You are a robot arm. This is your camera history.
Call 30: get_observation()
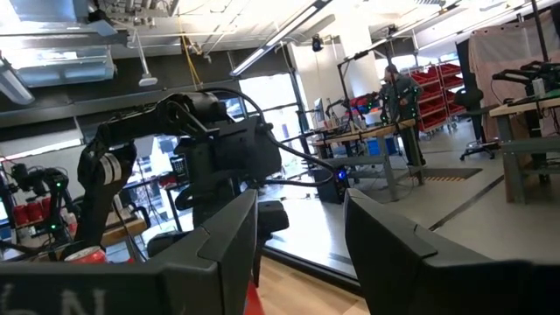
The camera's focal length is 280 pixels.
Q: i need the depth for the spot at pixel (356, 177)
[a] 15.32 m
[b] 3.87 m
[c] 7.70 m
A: [b]
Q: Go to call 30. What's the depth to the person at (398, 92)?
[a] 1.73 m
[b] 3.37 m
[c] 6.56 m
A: [b]
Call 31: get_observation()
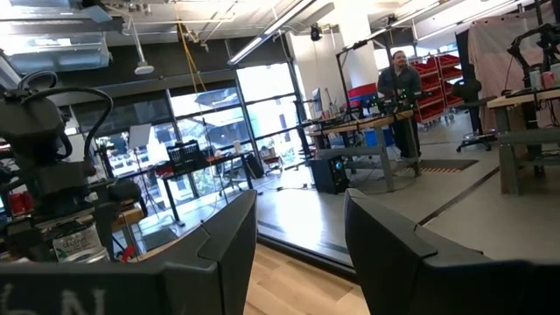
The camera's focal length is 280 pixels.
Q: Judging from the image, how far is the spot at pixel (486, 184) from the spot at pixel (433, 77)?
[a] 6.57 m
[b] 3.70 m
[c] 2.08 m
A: [c]
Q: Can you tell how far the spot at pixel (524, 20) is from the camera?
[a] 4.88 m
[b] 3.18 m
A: [b]
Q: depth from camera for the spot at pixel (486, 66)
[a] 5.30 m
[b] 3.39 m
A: [b]
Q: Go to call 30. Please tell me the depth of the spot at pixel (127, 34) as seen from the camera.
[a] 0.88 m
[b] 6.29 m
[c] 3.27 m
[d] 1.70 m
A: [c]
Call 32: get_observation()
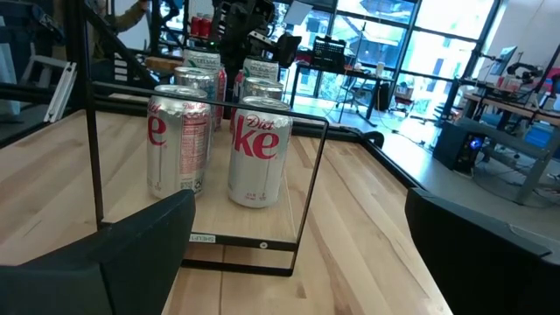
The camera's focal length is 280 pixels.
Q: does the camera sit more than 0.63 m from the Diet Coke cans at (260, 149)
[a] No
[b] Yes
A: [a]
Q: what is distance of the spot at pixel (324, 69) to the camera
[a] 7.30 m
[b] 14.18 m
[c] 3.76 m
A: [c]
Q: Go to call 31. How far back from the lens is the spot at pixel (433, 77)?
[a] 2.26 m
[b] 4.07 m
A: [b]
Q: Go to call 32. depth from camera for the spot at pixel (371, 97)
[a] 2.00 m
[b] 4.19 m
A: [b]
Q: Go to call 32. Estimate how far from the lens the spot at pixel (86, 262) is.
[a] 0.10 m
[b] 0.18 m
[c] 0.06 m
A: [c]
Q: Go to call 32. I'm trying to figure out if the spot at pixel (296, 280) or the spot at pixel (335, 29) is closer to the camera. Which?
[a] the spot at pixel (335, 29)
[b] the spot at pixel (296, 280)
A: [b]
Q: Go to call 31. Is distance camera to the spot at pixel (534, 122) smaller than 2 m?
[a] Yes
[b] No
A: [b]
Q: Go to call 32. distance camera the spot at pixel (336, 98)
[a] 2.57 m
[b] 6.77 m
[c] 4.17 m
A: [c]
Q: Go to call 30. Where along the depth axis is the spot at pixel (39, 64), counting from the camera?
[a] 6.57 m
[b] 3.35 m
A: [b]
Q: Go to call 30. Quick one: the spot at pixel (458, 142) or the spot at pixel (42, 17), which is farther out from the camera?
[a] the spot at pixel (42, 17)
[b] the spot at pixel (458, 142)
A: [b]
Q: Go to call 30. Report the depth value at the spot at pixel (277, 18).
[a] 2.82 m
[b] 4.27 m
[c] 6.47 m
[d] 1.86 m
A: [b]
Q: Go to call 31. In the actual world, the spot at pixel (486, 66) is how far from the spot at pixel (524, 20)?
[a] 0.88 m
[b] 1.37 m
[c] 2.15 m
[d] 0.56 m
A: [d]
